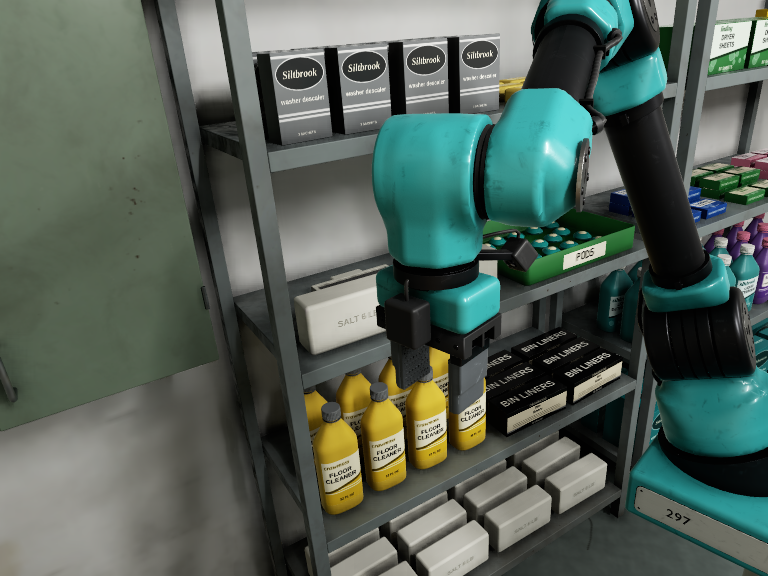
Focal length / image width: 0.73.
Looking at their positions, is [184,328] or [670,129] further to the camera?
[670,129]

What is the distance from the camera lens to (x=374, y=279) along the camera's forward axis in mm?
1075

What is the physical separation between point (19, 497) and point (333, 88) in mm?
1062

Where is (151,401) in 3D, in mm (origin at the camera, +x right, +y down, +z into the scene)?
(-524, 256, 1274)

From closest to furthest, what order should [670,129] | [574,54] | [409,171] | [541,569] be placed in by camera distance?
[409,171] < [574,54] < [670,129] < [541,569]

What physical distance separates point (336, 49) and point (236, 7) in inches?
6.82

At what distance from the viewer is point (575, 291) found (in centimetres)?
195.9

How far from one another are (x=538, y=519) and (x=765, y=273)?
1.111 meters

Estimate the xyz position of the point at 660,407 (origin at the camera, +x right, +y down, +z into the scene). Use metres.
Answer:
(0.421, 0.182, 0.861)

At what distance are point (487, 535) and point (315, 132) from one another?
115.4 cm

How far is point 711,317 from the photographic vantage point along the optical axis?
30.47 inches

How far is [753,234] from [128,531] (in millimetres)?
2268

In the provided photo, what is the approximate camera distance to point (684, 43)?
1.218 m

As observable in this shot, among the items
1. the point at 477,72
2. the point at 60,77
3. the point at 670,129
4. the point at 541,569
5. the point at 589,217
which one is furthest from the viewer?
the point at 541,569

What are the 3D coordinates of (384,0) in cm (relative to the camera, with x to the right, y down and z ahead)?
(0.1, -63.9, 125.8)

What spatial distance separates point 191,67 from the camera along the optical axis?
109.7cm

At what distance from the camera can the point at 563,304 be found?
6.388ft

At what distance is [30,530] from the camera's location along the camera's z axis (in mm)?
1224

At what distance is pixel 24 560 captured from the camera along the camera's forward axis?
123.8 cm

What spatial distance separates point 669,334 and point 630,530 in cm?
120.7

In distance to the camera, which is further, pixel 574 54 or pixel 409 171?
pixel 574 54

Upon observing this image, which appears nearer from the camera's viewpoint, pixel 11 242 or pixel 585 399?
pixel 11 242

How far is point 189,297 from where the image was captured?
0.915 m
